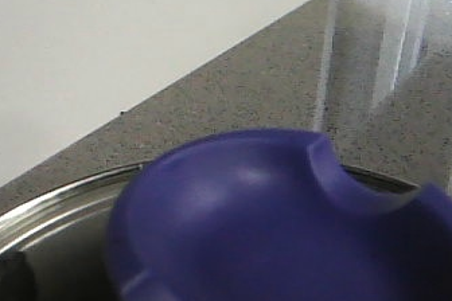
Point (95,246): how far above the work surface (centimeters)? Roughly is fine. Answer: Approximately 14 centimeters
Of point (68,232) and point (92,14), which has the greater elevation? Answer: Point (68,232)
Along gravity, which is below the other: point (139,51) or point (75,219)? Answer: Point (139,51)
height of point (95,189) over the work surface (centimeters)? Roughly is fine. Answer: Approximately 15 centimeters
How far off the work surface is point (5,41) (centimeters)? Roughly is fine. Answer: Approximately 9 centimeters
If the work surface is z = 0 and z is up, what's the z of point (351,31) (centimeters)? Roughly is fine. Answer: Approximately 0 centimeters
